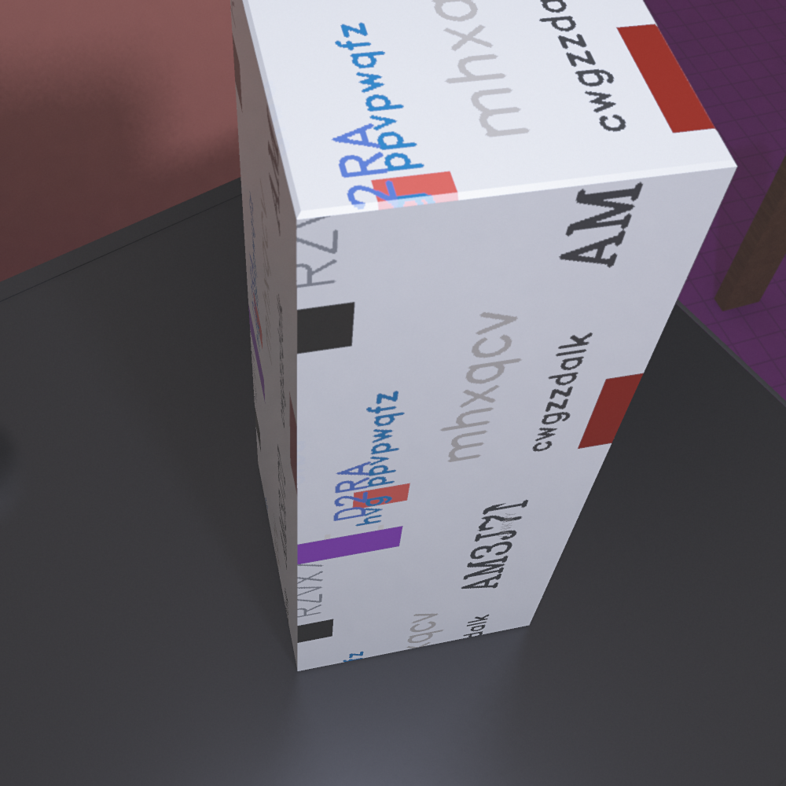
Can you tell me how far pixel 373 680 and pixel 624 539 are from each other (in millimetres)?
94

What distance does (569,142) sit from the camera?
17.2 cm

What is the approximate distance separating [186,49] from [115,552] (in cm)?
44.1

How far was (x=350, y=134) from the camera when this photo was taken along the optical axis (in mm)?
169

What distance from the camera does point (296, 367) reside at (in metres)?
0.191

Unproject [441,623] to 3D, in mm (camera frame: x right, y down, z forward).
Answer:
(14, 66, 310)

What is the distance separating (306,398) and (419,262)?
3.9 cm

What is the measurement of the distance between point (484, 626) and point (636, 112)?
0.184 meters

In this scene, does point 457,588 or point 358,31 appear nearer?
point 358,31

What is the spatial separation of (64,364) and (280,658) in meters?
0.130

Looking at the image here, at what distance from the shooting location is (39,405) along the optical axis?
0.361 metres

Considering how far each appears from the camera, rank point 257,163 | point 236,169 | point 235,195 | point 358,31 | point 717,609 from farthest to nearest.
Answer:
point 236,169
point 235,195
point 717,609
point 257,163
point 358,31

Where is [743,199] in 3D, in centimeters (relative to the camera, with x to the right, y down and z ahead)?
(68.0, -37.5, 209.8)

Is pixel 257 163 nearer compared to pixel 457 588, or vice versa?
pixel 257 163

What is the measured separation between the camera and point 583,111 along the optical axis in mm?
176

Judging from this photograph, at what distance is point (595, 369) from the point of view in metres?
0.214

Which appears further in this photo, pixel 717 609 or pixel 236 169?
pixel 236 169

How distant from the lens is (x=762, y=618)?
0.336 m

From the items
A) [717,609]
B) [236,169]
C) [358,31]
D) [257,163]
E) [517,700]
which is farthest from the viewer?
[236,169]

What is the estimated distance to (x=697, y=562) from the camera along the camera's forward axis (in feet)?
1.133

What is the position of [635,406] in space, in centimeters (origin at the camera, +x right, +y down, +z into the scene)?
(8.5, 0.5, 37.8)

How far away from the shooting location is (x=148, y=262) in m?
0.399

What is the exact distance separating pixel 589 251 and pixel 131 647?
199 mm
